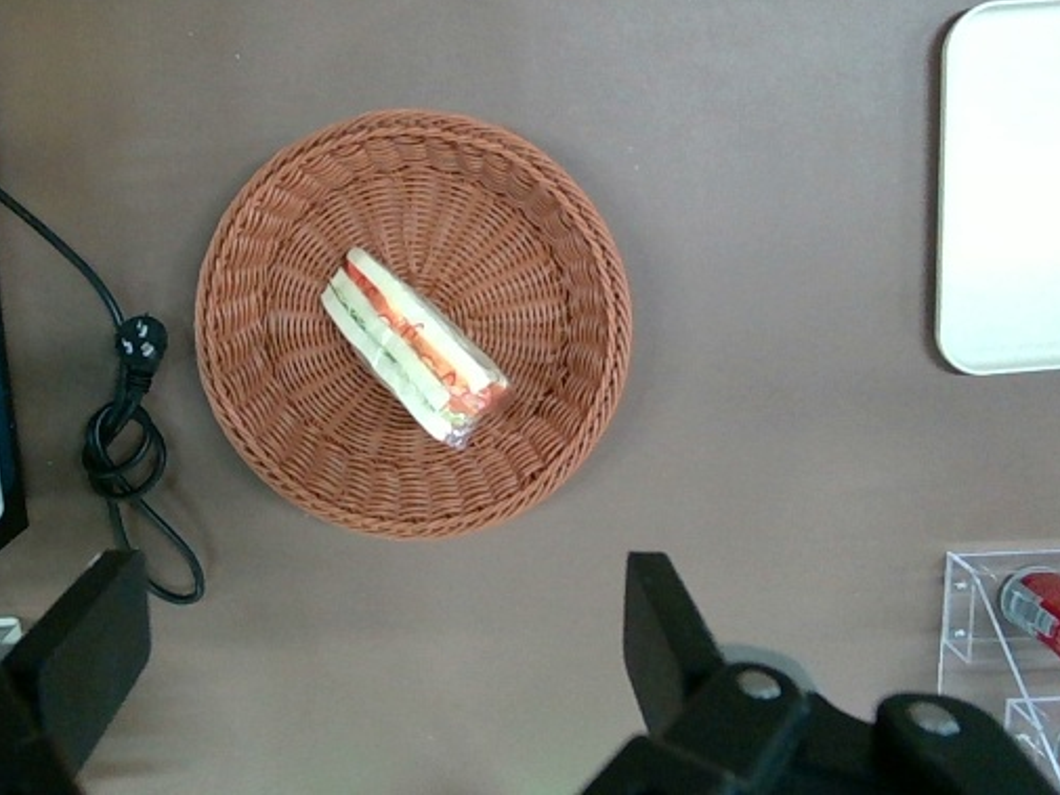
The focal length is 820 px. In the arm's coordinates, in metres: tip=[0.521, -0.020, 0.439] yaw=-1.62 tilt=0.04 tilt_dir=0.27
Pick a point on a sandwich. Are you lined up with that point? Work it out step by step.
Sandwich: at (414, 349)
Where the gripper would land: (440, 306)
Gap right in the image ≈ -0.015 m
Gap up in the image ≈ -0.022 m
Image right, in the arm's axes = (cos(yaw), sin(yaw)) = (cos(-1.62), sin(-1.62)) = (-0.049, -0.999)
Image up, in the arm's axes = (-sin(yaw), cos(yaw)) = (0.999, -0.049)
Move = gap right × image right + gap up × image up = -0.015 × (-0.049, -0.999) + (-0.022) × (0.999, -0.049) = (-0.021, 0.016) m
Goal = tip + move = (0.521, -0.020) + (-0.021, 0.016) = (0.500, -0.004) m
Distance to move = √((-0.021)² + 0.016²) = 0.026 m
Lined up (within 0.02 m)? 0.026 ≥ 0.02, so no
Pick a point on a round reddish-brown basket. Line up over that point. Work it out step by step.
Round reddish-brown basket: at (271, 399)
Where the gripper would land: (440, 306)
Gap right in the image ≈ -0.124 m
Gap up in the image ≈ -0.072 m
Image right, in the arm's axes = (cos(yaw), sin(yaw)) = (cos(-1.62), sin(-1.62)) = (-0.049, -0.999)
Image up, in the arm's axes = (-sin(yaw), cos(yaw)) = (0.999, -0.049)
Move = gap right × image right + gap up × image up = -0.124 × (-0.049, -0.999) + (-0.072) × (0.999, -0.049) = (-0.066, 0.127) m
Goal = tip + move = (0.521, -0.020) + (-0.066, 0.127) = (0.455, 0.107) m
Distance to move = √((-0.066)² + 0.127²) = 0.143 m
Already lined up (within 0.02 m)? 0.143 ≥ 0.02, so no
